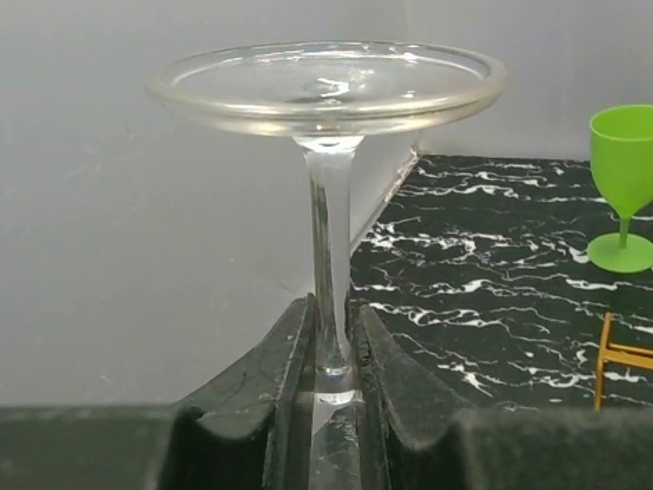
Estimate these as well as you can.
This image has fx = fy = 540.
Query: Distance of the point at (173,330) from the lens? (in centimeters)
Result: Around 50.6 centimeters.
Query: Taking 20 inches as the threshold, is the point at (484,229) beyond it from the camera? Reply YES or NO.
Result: YES
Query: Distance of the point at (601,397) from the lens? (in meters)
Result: Somewhere near 0.463 meters.
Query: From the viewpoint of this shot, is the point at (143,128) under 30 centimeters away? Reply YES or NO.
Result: NO
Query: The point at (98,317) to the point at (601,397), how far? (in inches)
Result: It's about 16.9 inches.
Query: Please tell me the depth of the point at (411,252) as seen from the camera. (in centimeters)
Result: Roughly 71.6 centimeters from the viewpoint.
